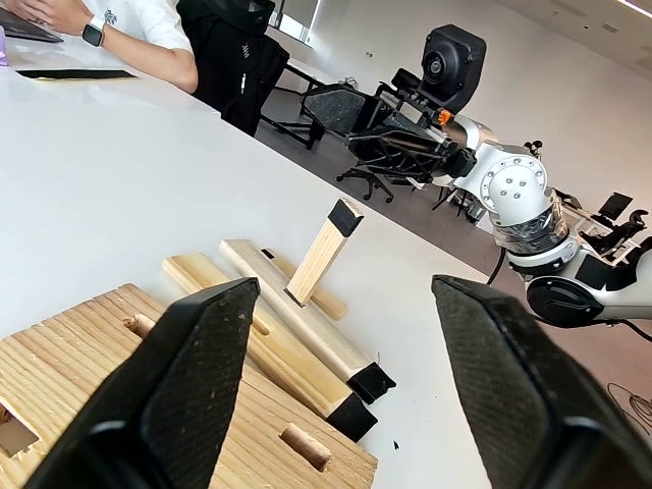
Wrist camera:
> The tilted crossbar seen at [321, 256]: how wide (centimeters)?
Somewhere near 2.6 cm.
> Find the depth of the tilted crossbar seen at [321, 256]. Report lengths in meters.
Roughly 0.290 m from the viewpoint.
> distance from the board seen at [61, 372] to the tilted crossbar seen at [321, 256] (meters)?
Around 0.197 m, point to point.
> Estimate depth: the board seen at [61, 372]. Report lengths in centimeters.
The depth is 18.1 cm.
